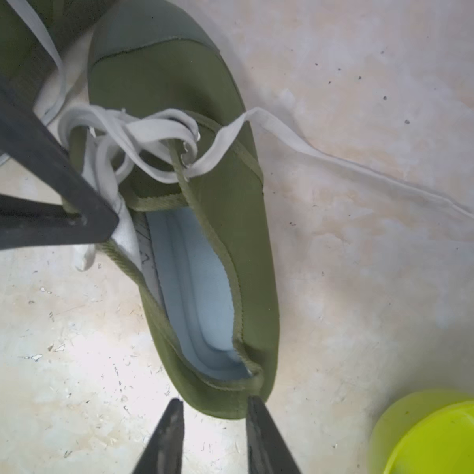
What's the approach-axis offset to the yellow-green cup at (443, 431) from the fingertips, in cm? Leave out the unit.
4.6
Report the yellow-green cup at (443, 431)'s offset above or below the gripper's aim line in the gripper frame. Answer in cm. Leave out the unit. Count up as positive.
-9.2
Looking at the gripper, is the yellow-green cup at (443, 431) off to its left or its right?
right
